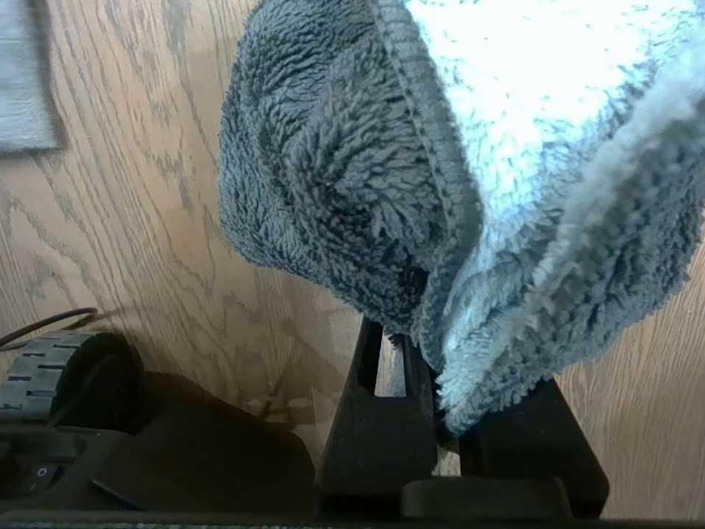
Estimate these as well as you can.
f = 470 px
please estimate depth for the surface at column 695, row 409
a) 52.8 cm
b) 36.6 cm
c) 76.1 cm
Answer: a
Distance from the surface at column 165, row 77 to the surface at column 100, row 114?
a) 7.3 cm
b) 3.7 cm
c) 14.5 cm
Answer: a
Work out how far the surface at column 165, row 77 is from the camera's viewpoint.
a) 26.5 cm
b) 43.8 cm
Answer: b
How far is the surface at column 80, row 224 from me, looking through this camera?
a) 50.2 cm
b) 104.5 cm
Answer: a
